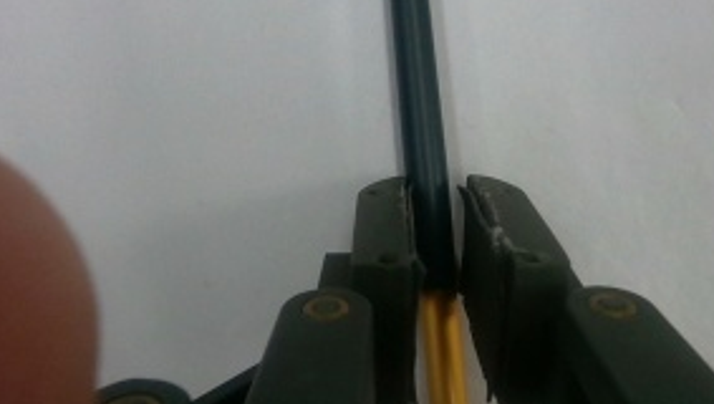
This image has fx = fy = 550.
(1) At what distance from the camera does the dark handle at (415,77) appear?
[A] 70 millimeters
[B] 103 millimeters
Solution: B
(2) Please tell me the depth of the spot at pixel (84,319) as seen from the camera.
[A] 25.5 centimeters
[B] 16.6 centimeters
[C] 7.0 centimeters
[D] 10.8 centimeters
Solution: D
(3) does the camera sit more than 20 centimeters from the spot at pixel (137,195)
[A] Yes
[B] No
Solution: B
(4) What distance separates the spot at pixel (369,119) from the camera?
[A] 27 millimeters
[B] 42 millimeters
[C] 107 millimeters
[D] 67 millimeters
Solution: C
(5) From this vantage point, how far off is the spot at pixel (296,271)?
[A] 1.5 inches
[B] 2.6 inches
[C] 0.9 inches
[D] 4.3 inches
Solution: D
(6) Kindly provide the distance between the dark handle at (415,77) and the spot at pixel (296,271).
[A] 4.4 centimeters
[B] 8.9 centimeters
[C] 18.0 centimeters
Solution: A
